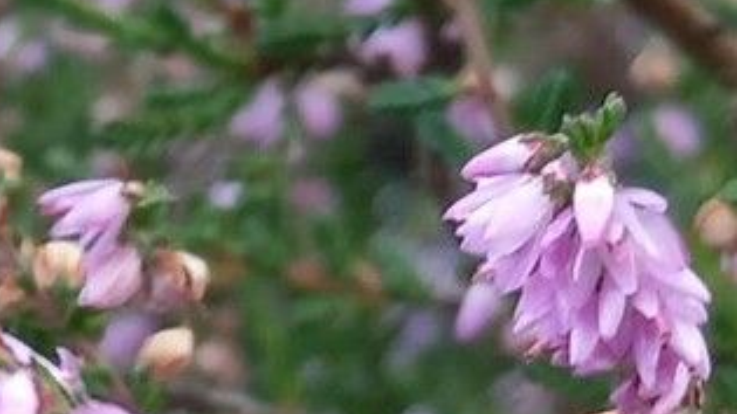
Query: How far back from the lens is the calluna vulgaris flower at pixel (588, 270)? Round it.
Result: 13 cm
